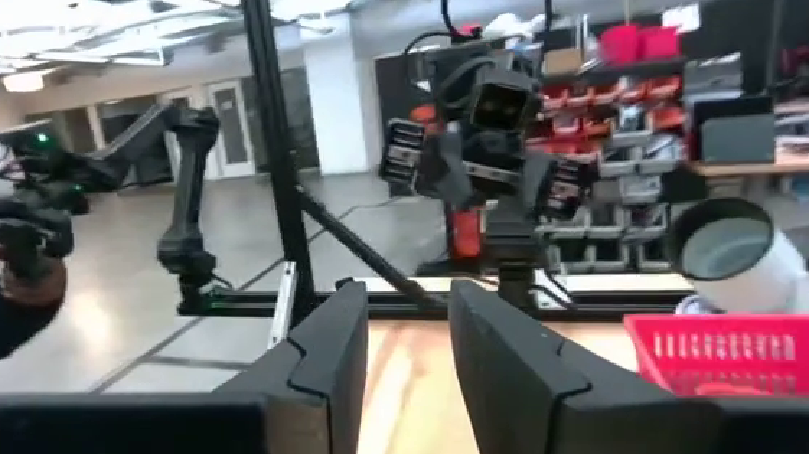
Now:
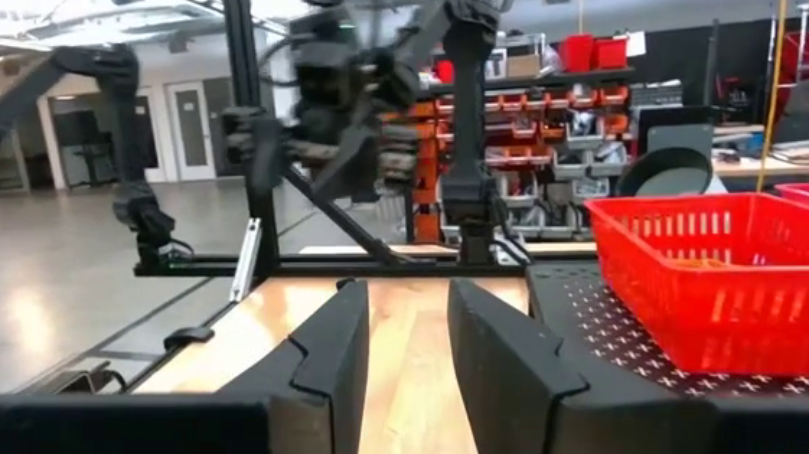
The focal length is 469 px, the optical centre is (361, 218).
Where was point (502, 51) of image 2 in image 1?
[539, 45]
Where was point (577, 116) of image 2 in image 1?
[623, 111]
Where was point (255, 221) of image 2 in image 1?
[291, 264]
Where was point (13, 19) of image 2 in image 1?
[61, 33]
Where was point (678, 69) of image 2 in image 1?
[739, 41]
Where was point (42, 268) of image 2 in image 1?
[98, 271]
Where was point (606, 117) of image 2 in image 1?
[656, 110]
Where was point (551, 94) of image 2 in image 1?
[595, 88]
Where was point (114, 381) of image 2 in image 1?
hidden
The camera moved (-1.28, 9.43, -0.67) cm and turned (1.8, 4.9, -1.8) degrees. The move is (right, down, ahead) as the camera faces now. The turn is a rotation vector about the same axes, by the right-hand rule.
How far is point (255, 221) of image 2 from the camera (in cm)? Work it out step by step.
Match in image 1: (291, 264)
Lens distortion: small
Corrected for the turn = (291, 264) rotated by (-1.8, -4.9, 1.8) degrees = (247, 277)
Shift in y = 277 - 221 = 56 px
Pixels from centre = 277 - 218 = 59 px
Depth = (focal length * move down - pixels from centre * move ahead) / shift = (469 * 9.43 - 59 * (-0.67)) / 56 = (4422.67 - (-39.53)) / 56 = 4462.2 / 56 = 79.7 cm
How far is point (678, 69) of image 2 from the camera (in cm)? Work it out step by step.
Match in image 1: (739, 41)
Lens distortion: small
Corrected for the turn = (739, 41) rotated by (-1.8, -4.9, 1.8) degrees = (678, 78)
Shift in y = 78 - 69 = 9 px, too small to triangulate
Depth by eye ≈ 371.4 cm
